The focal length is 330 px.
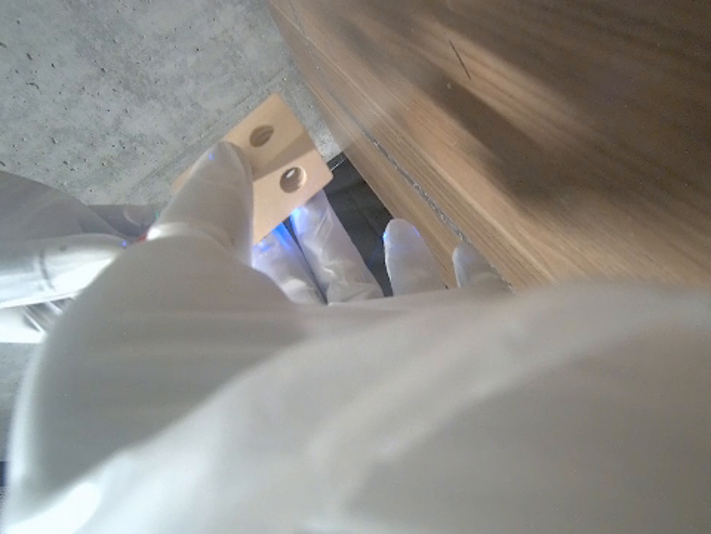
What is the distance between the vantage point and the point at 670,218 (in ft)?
0.390

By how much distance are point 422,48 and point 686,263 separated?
0.561ft

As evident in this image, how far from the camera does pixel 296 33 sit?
51.4 cm

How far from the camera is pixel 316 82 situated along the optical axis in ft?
2.014

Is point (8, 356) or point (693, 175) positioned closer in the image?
point (693, 175)

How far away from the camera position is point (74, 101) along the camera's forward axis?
601 millimetres

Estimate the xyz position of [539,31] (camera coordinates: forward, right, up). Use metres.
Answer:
(0.126, 0.069, 0.081)

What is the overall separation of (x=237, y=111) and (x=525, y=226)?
701mm

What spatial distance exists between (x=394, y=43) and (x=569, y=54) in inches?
5.99

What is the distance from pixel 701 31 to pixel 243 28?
0.736 m

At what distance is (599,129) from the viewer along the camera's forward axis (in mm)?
126

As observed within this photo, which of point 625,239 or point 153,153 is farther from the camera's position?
point 153,153

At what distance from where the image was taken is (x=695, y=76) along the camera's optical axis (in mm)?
89

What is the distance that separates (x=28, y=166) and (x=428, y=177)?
762 millimetres

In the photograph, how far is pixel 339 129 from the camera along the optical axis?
2.239 ft

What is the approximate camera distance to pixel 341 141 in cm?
76.6

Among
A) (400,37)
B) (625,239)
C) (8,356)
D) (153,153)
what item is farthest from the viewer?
(8,356)

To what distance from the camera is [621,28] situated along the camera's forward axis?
100 mm

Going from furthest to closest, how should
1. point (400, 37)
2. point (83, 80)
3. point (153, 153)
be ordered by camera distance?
point (153, 153)
point (83, 80)
point (400, 37)

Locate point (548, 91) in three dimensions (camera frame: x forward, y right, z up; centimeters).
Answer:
(13.7, 8.0, 6.6)

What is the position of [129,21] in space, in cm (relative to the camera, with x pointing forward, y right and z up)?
(56.7, -38.1, 37.9)

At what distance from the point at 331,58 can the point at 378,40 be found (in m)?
0.182
